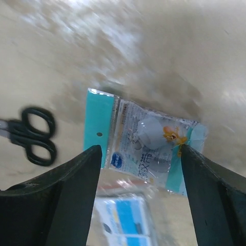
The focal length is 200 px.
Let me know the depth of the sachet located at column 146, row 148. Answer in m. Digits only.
0.152
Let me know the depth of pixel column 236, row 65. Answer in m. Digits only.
0.123
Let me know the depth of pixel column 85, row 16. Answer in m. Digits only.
0.138
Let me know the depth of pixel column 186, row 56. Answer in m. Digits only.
0.130
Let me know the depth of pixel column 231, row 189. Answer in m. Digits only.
0.066
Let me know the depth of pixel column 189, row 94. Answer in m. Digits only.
0.140
